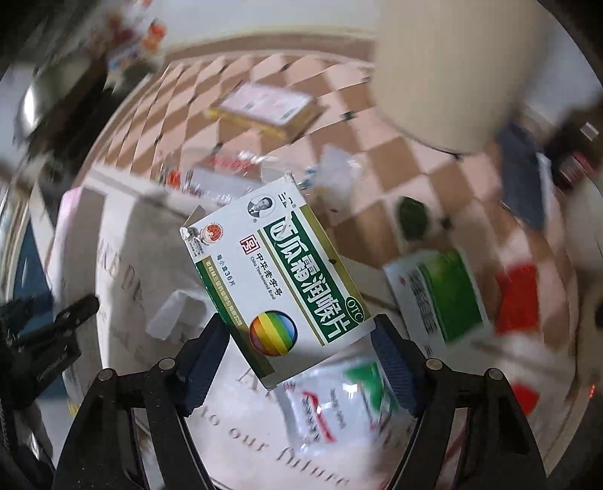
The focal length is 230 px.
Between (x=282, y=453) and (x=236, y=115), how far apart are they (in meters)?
0.34

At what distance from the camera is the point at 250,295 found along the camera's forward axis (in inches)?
4.02

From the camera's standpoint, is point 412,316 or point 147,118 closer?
point 412,316

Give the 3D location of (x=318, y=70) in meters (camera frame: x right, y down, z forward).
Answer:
(0.022, -0.232, 0.224)

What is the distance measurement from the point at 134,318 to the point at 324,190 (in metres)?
0.22

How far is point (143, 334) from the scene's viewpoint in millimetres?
180

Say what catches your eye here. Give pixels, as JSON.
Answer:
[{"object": "white plastic wrapper", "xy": [331, 407]}]

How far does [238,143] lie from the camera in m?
0.21

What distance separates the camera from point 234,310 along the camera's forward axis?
100mm

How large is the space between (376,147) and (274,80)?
0.17m

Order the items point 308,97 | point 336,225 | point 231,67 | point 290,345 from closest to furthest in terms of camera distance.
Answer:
point 290,345
point 336,225
point 308,97
point 231,67

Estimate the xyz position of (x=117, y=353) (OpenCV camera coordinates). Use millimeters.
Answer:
(-202, 108, 181)

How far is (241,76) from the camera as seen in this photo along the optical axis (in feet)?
0.82

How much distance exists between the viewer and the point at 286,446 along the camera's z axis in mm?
135

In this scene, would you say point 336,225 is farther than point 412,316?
Yes

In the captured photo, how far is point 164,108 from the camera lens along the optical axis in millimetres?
275

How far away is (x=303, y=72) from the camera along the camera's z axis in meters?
0.23

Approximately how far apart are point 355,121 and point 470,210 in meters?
0.14
